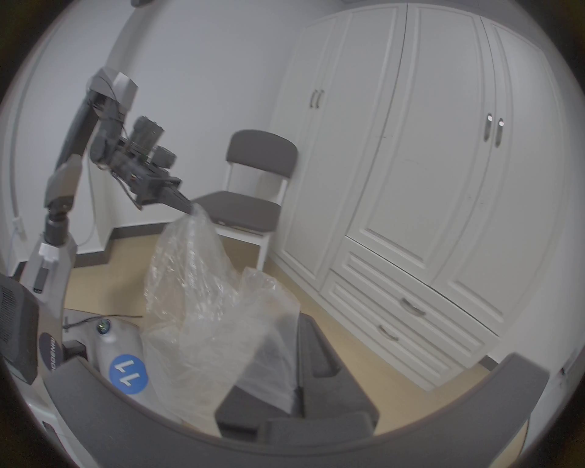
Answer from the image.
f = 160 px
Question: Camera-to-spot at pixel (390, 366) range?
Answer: 0.551 m

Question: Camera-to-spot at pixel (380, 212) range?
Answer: 0.566 m

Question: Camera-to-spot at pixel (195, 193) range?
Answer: 1.060 m

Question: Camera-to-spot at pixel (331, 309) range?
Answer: 0.792 m

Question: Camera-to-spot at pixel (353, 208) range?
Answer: 0.645 m

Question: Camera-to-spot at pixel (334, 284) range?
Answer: 0.757 m

